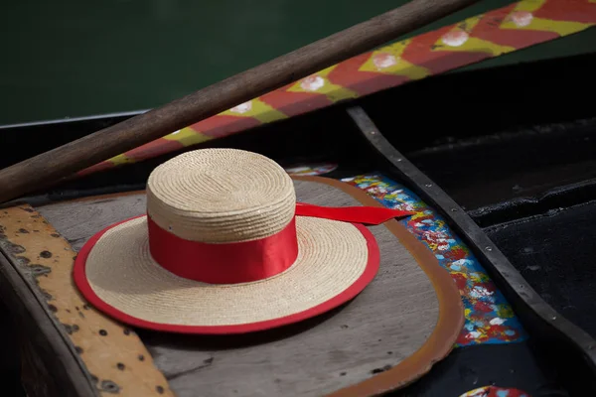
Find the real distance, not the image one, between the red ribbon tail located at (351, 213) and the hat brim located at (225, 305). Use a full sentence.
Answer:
The distance separating the red ribbon tail located at (351, 213) and the hat brim located at (225, 305) is roughly 28 cm.
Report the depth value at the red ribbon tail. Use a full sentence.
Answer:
Seen from the camera, the red ribbon tail lies at a depth of 169 cm.
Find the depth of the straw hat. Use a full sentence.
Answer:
The range from the camera to the straw hat is 149 cm.
